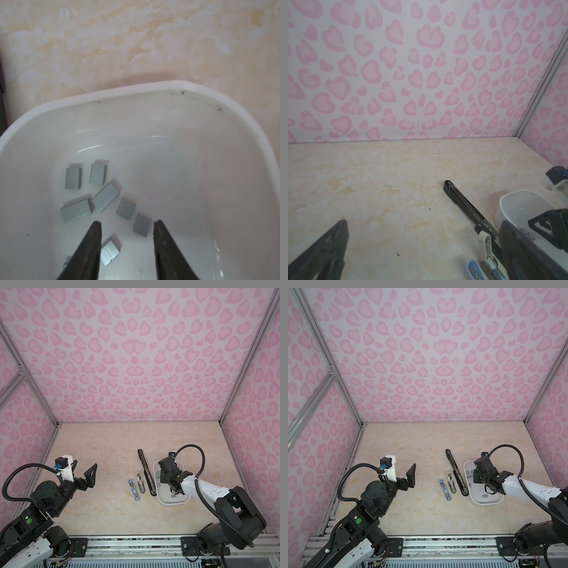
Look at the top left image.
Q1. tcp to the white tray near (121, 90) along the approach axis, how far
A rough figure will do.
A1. Around 4 cm forward.

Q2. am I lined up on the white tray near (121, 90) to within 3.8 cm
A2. no

